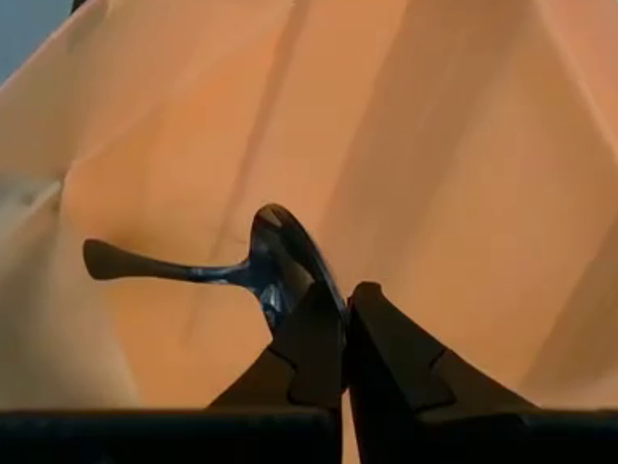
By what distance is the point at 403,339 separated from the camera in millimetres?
78

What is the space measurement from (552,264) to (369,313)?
0.355 feet

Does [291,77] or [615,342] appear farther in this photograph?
[291,77]

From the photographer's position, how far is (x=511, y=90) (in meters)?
0.169

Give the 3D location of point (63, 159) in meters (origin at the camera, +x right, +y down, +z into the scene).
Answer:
(-0.125, -0.037, 0.258)

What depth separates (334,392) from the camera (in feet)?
0.211

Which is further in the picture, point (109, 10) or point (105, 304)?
point (105, 304)

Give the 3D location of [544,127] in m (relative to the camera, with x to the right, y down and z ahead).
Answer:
(0.075, -0.033, 0.167)

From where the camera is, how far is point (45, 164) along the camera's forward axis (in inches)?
10.16

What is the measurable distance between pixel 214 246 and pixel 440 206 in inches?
3.93

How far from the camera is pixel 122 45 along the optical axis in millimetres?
230

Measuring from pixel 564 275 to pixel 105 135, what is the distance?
20.7cm

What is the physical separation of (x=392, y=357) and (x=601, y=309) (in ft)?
0.408

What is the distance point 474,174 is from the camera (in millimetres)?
178

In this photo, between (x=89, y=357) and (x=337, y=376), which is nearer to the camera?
(x=337, y=376)

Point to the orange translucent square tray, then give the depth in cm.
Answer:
(477, 167), 17.7 cm

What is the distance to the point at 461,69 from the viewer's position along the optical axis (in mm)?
175

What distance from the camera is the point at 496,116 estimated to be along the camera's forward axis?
17.2cm
